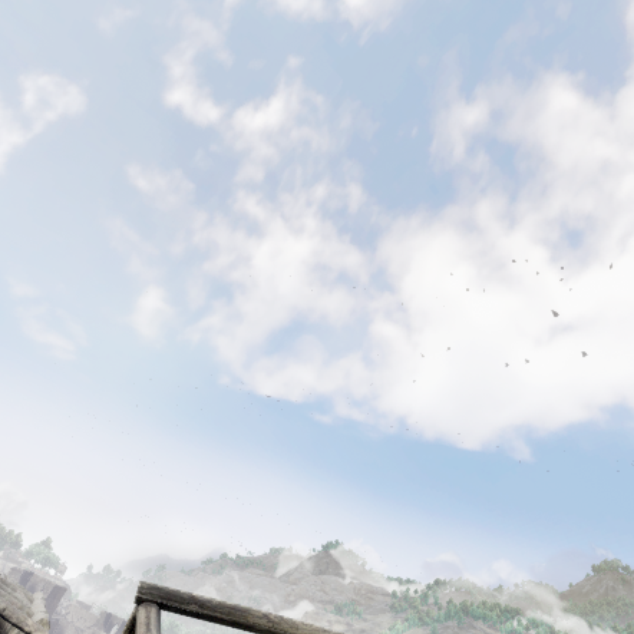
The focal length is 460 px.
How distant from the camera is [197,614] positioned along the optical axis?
29.8ft

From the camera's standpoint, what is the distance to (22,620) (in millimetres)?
13935

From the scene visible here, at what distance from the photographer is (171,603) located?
8.97 m

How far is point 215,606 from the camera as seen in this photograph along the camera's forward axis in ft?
30.5
